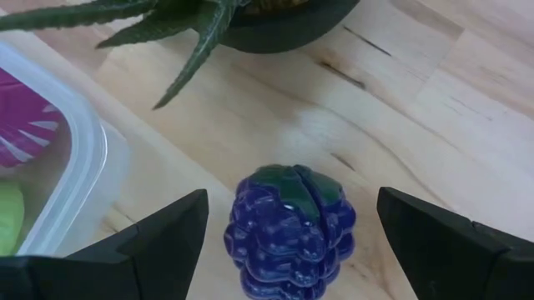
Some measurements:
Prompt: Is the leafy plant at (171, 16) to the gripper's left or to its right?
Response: left

